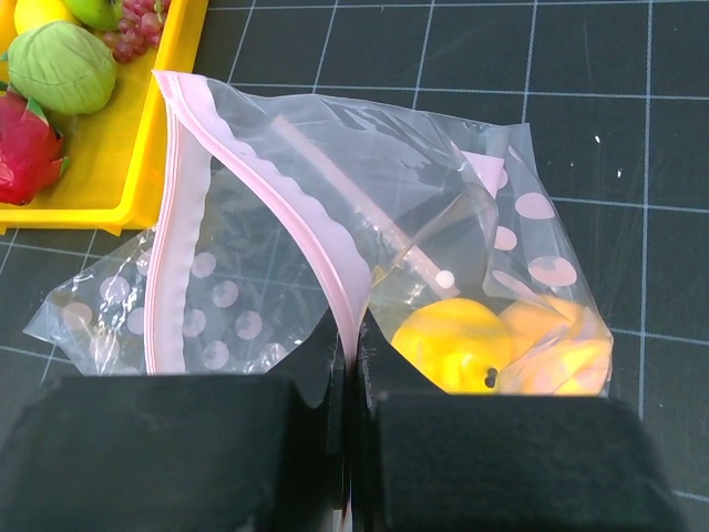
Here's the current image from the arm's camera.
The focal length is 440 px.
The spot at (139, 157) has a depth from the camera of 40.1 centimetres.
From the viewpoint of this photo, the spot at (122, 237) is 45.1 centimetres away.
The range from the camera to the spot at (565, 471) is 3.1 centimetres.
